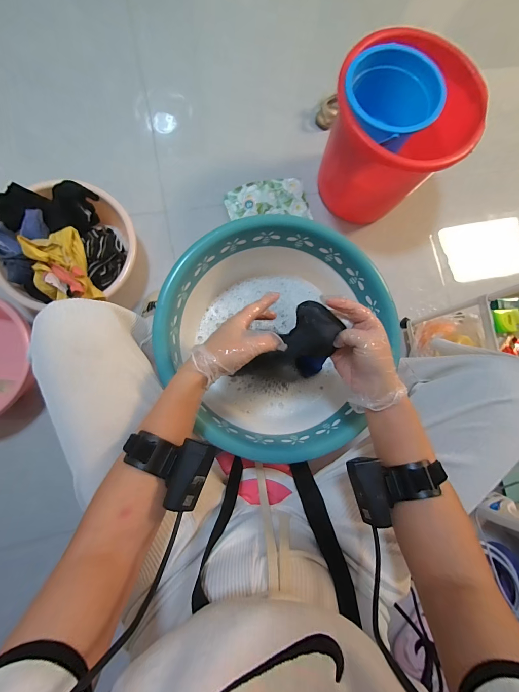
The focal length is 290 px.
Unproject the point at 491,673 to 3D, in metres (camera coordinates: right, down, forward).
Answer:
(0.156, 0.220, 0.197)

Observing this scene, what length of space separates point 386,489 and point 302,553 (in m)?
0.131

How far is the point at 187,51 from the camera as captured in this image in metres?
1.442

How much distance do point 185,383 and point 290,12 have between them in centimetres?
190.8

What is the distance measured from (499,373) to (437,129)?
63.7 cm

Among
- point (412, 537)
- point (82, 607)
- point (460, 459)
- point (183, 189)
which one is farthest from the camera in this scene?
point (183, 189)

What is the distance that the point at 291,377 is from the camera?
553mm

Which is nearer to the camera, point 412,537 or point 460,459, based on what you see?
point 412,537

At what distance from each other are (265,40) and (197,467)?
6.565 ft

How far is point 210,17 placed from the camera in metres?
1.361

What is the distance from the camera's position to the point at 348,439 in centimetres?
42.9

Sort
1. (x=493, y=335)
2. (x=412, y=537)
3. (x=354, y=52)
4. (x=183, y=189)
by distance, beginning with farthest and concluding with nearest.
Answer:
(x=183, y=189)
(x=354, y=52)
(x=493, y=335)
(x=412, y=537)

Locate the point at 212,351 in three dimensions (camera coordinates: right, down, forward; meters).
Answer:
(-0.056, 0.007, 0.343)

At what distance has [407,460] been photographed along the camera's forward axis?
1.060ft

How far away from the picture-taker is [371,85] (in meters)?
0.653

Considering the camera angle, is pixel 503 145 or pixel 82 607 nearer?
pixel 82 607

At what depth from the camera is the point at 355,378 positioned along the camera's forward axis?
364mm

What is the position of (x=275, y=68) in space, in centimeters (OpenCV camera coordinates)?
(8.7, -145.8, 153.8)

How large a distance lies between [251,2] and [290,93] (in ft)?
1.267

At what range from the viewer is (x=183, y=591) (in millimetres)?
349

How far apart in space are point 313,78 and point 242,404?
1.856 m

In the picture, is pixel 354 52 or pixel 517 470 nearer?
pixel 354 52

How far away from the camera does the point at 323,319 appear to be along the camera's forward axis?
1.149 ft
